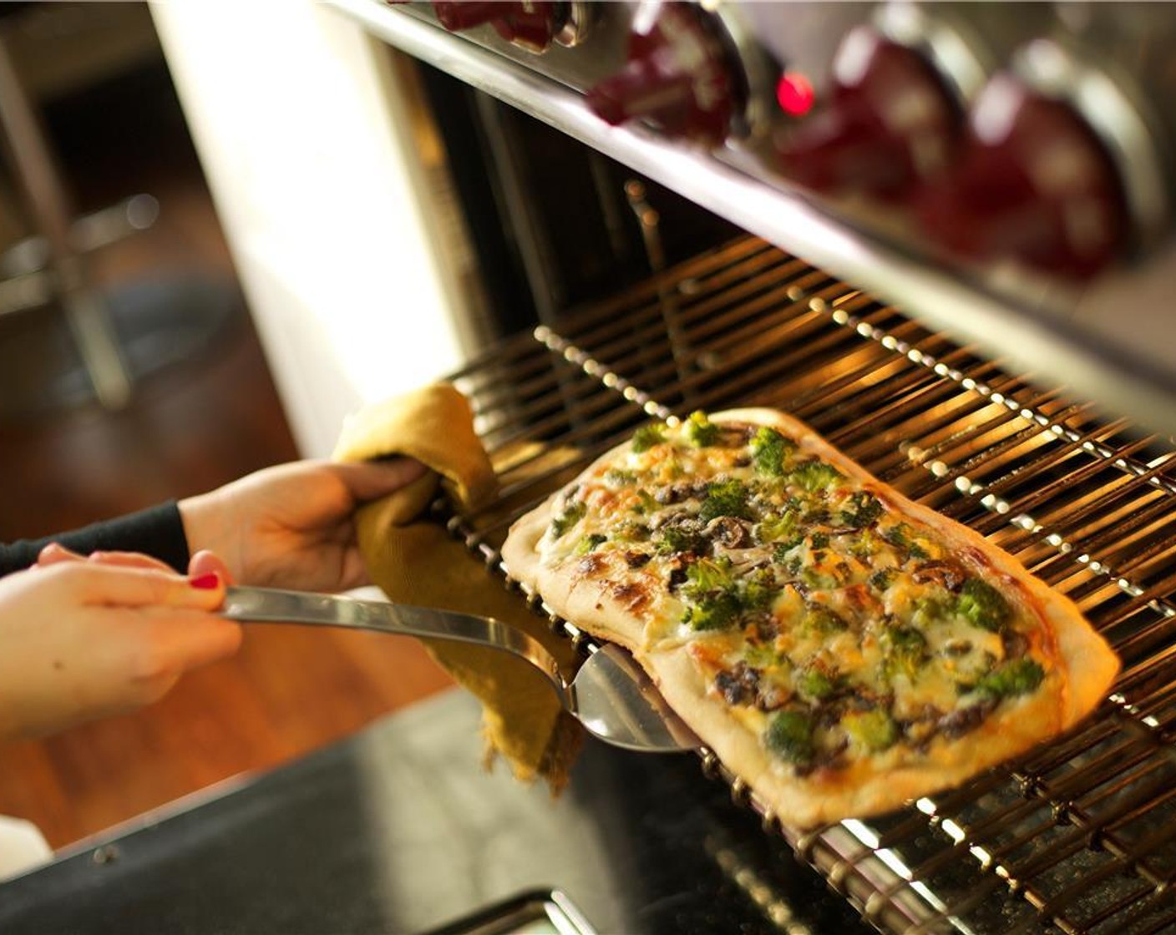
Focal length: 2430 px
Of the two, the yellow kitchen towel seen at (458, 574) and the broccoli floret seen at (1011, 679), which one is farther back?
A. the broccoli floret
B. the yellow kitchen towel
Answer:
B. the yellow kitchen towel
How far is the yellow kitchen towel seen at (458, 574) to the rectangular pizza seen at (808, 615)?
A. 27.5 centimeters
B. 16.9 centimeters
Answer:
A. 27.5 centimeters
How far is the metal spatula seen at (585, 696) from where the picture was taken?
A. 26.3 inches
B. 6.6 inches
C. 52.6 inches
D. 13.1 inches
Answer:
C. 52.6 inches
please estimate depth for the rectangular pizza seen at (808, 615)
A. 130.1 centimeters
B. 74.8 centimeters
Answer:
A. 130.1 centimeters
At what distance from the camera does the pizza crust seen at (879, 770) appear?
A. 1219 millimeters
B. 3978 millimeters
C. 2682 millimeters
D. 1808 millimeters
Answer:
A. 1219 millimeters
